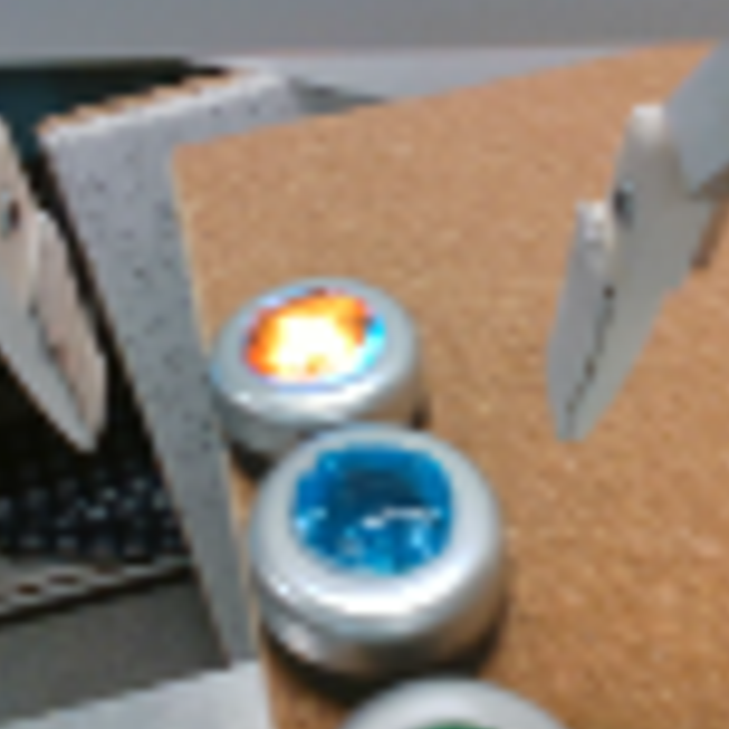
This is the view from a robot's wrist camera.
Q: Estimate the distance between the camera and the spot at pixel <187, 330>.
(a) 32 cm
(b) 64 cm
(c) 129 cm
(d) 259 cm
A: (c)
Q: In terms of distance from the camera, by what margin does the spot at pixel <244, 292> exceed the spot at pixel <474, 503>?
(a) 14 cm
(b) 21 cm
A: (a)
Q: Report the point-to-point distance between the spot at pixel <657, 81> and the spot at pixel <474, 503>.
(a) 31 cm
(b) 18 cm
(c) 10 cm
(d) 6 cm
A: (a)
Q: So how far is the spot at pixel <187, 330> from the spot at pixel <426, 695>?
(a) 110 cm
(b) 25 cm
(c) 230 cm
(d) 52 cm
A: (a)
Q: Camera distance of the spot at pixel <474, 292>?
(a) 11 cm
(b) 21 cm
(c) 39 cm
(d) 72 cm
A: (c)
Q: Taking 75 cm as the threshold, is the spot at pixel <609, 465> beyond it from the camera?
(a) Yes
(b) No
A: (b)
